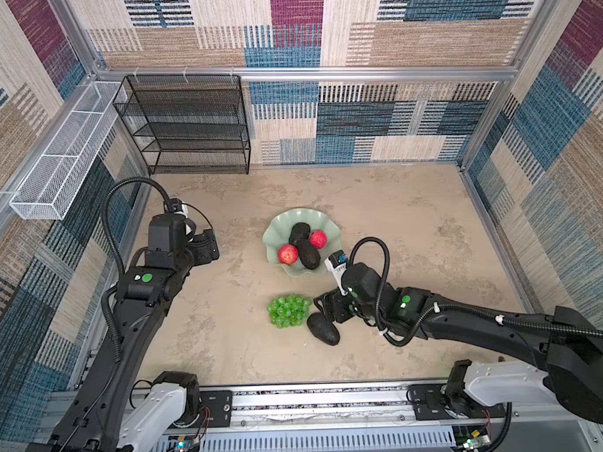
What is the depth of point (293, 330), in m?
0.845
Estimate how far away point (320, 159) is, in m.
1.255
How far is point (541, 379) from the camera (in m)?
0.494
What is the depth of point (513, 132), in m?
1.005
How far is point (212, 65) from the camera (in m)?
0.958
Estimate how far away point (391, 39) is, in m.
0.914
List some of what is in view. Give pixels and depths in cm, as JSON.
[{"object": "black wire shelf rack", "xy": [196, 123], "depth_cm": 112.3}]
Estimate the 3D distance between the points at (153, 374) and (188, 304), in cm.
24.5
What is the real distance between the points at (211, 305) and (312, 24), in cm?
79.8
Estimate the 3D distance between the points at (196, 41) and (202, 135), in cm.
33.7
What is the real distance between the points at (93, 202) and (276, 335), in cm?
63.7
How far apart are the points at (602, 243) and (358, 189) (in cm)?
64.5
